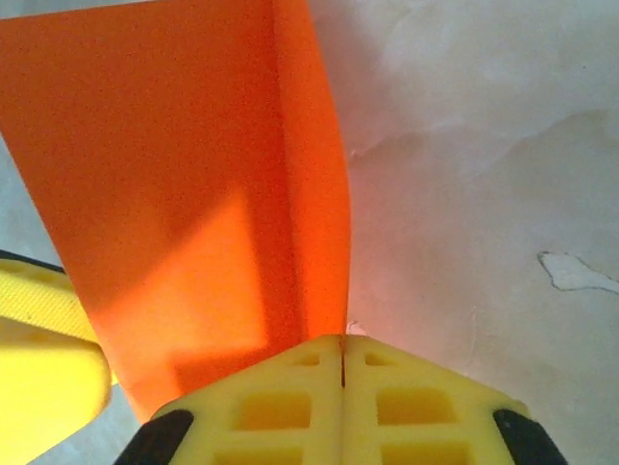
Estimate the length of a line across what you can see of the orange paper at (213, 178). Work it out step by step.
Physical size ~ 6.7 cm
Edges: (44, 223), (340, 146)
Size in pixels = sqrt((340 - 44)**2 + (223 - 146)**2) = 306 px
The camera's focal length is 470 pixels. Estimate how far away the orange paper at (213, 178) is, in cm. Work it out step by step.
Distance from the camera = focal length * physical size / size in pixels = 470 * 6.7 / 306 = 10.3 cm
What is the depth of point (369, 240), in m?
0.117
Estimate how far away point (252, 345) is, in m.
0.122
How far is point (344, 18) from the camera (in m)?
0.122
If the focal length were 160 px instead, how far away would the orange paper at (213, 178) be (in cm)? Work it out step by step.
Distance from the camera = focal length * physical size / size in pixels = 160 * 6.7 / 306 = 3.5 cm
